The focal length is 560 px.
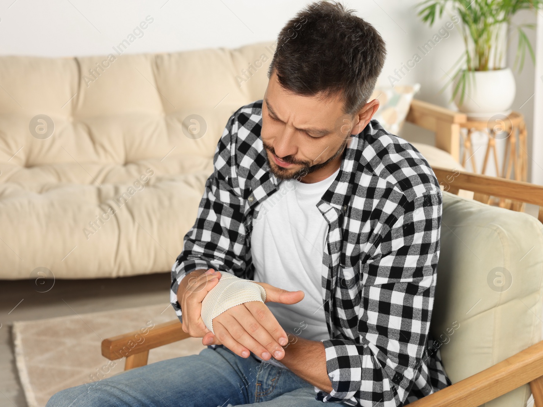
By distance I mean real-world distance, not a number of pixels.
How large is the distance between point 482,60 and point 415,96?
0.52 m

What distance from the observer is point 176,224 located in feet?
7.06

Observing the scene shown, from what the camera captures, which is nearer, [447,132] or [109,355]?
[109,355]

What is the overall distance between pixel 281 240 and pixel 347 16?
0.43m

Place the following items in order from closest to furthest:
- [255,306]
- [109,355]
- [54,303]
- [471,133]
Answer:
[255,306], [109,355], [54,303], [471,133]

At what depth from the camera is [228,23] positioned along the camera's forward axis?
10.4 ft

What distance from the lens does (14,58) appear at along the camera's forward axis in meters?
2.69

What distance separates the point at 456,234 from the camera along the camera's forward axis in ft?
3.20

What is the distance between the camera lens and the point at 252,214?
1.11m

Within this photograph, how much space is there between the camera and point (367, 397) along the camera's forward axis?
86cm

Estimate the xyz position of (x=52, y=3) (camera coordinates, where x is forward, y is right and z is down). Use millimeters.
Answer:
(2848, -1125, -1025)

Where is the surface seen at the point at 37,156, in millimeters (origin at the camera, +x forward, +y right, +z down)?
(2583, -1087, -220)

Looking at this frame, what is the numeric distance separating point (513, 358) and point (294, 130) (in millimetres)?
512

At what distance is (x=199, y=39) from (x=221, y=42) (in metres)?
0.13

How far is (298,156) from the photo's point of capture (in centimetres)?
97

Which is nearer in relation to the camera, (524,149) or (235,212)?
(235,212)

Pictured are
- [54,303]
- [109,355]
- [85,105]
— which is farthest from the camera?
[85,105]

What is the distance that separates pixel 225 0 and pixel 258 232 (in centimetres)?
236

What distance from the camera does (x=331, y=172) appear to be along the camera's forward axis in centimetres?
106

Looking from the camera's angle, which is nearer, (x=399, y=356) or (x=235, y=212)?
(x=399, y=356)

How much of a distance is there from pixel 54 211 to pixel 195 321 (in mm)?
1399

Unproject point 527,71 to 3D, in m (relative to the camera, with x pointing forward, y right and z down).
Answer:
(3.35, 1.54, -0.79)

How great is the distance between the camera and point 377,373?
2.83 feet
